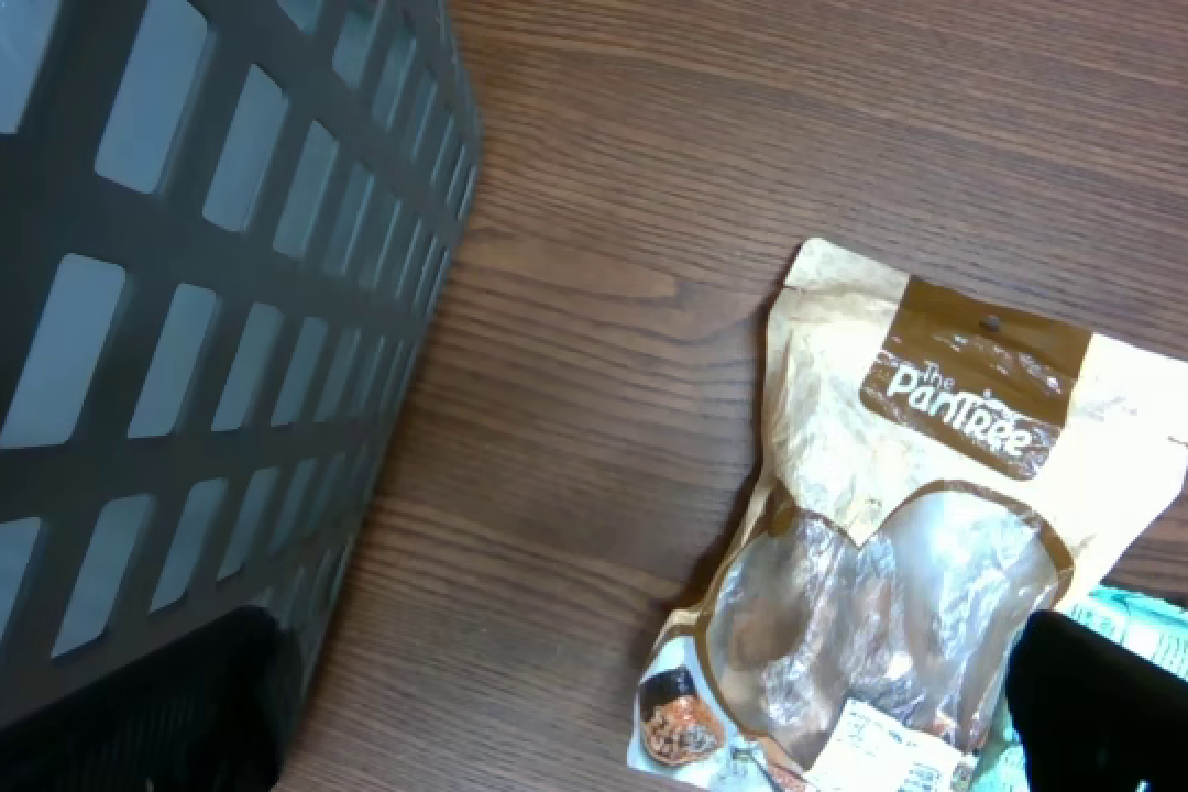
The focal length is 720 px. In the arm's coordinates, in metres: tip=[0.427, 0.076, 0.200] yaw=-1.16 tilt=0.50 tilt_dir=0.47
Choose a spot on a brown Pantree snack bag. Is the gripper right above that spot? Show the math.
Brown Pantree snack bag: at (982, 432)
Going straight down, the gripper lands at: (642, 501)
Offset right in the image ≈ 0.125 m
Offset up in the image ≈ 0.031 m
Image right, in the arm's axes = (cos(yaw), sin(yaw)) = (cos(-1.16), sin(-1.16)) = (0.399, -0.917)
Image up, in the arm's axes = (-sin(yaw), cos(yaw)) = (0.917, 0.399)
Move = offset right * image right + offset up * image up = 0.125 * (0.399, -0.917) + 0.031 * (0.917, 0.399) = (0.078, -0.102) m
Goal = tip + move = (0.427, 0.076) + (0.078, -0.102) = (0.505, -0.026) m
Distance to move = sqrt(0.078^2 + (-0.102)^2) = 0.128 m
Lined up (within 0.02 m)? 0.128 >= 0.02, so no
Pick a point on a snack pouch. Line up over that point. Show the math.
Snack pouch: at (1182, 639)
Going straight down, the gripper lands at: (642, 501)
Offset right in the image ≈ 0.202 m
Offset up in the image ≈ -0.044 m
Image right, in the arm's axes = (cos(yaw), sin(yaw)) = (cos(-1.16), sin(-1.16)) = (0.399, -0.917)
Image up, in the arm's axes = (-sin(yaw), cos(yaw)) = (0.917, 0.399)
Move = offset right * image right + offset up * image up = 0.202 * (0.399, -0.917) + (-0.044) * (0.917, 0.399) = (0.040, -0.203) m
Goal = tip + move = (0.427, 0.076) + (0.040, -0.203) = (0.467, -0.127) m
Distance to move = sqrt(0.040^2 + (-0.203)^2) = 0.207 m
Lined up to begin with (within 0.02 m)? 0.207 >= 0.02, so no
